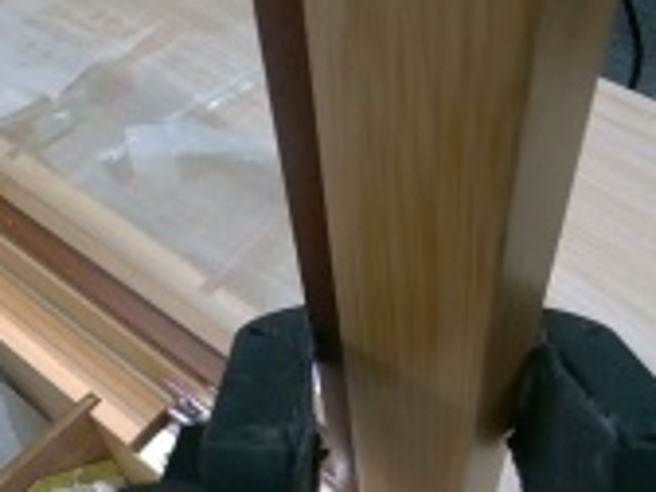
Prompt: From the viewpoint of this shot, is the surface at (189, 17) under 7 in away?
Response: no

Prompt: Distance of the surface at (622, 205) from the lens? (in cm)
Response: 30.8 cm

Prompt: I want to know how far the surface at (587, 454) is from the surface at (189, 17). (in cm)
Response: 34.6 cm

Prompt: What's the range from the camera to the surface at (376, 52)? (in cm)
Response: 6.6 cm

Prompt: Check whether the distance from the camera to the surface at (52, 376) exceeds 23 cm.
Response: no

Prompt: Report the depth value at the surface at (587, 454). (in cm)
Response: 7.6 cm

